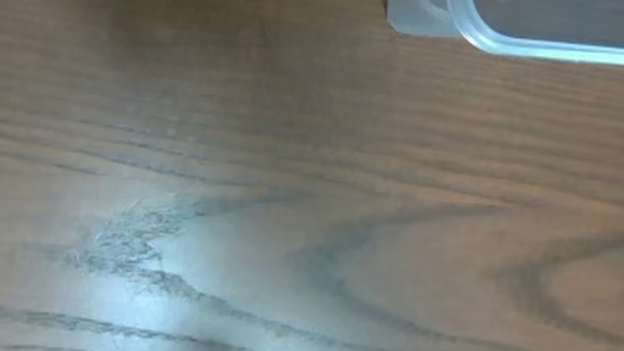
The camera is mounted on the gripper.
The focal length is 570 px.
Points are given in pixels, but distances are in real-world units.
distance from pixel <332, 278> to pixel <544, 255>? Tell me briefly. About 11.3 cm.
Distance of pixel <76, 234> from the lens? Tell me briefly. Approximately 25.4 cm.
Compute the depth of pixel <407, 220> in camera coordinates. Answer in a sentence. That's 28.5 cm.
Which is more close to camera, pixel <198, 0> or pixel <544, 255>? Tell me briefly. Pixel <198, 0>.
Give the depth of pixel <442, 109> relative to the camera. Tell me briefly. About 27.8 cm from the camera.
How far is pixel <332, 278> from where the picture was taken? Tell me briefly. 28.3 cm from the camera.
